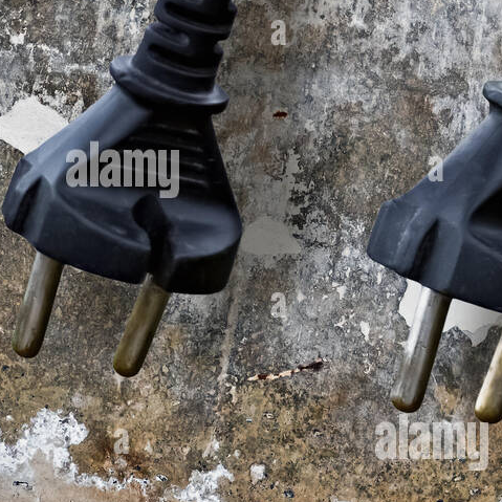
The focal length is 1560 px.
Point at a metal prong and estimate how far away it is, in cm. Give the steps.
Position in the image: (421, 349)
Endpoints: (404, 410), (437, 292)
Size in pixels = sqrt((437 - 404)^2 + (410 - 292)^2) = 123 px
Physical size: about 1.8 cm
Distance from the camera = focal length * physical size / size in pixels = 1560 * 1.8 / 123 = 22.8 cm
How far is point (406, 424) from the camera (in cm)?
24.7
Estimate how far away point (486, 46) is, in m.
0.244
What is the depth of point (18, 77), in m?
0.248
